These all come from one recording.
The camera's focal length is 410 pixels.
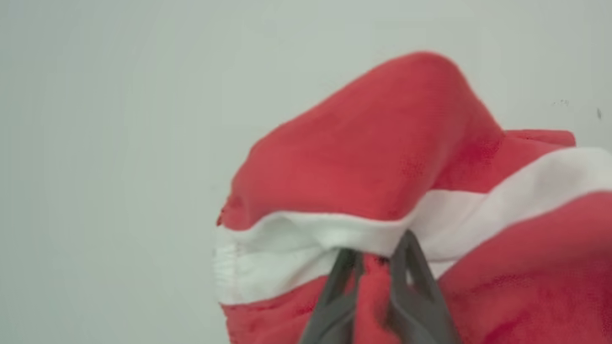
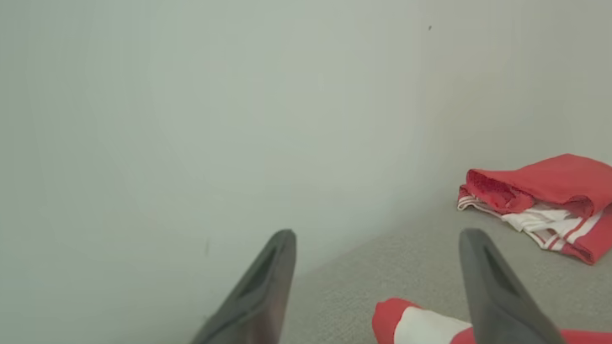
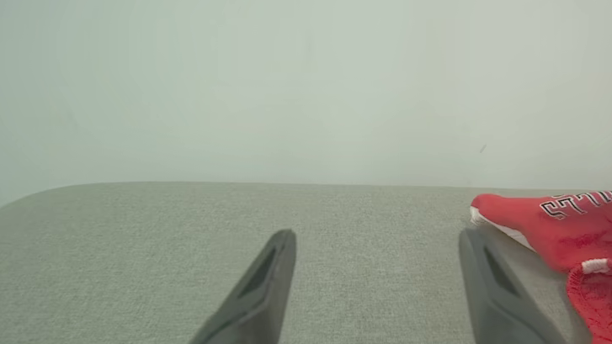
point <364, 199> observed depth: 0.42 m
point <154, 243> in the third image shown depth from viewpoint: 0.35 m
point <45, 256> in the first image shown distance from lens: 0.47 m
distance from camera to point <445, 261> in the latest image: 0.31 m
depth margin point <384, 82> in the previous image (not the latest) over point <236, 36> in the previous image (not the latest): 0.11 m
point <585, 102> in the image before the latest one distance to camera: 0.90 m
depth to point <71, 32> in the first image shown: 0.41 m
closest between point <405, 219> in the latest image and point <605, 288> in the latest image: point <605, 288> in the latest image
